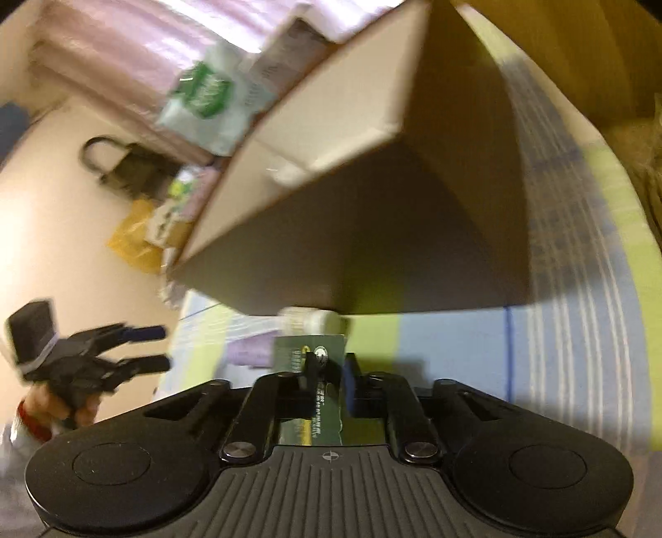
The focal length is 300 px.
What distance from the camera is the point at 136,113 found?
151.6 cm

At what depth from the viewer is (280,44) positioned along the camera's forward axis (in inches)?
12.73

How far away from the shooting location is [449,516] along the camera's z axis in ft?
0.125

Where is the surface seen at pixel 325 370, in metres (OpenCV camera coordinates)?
(-0.002, 0.037, 0.133)

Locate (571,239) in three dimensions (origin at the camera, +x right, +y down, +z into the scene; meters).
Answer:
(0.136, -0.026, 0.134)

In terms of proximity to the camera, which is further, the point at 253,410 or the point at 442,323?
the point at 442,323

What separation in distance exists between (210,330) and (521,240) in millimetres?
481

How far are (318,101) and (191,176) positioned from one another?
1424 millimetres

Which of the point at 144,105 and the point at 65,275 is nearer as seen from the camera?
the point at 65,275

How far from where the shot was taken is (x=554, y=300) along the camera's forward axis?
5.18 inches

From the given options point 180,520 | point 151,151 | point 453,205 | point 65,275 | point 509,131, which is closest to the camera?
point 180,520

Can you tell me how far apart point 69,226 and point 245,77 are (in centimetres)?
172.1

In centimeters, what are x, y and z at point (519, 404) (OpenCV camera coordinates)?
(9.4, 5.8, 12.4)

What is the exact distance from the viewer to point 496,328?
0.501 feet

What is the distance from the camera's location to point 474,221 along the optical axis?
10.1cm

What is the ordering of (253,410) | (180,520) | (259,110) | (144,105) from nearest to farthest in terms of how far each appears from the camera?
(180,520), (253,410), (259,110), (144,105)

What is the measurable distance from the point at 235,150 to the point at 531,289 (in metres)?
0.402

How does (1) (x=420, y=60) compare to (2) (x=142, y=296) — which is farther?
(2) (x=142, y=296)

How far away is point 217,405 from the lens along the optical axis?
7.6 cm

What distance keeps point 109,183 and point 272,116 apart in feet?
6.231

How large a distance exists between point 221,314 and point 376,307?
0.347 metres

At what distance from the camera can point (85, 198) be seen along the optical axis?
1442 millimetres

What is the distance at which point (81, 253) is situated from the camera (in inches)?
54.59
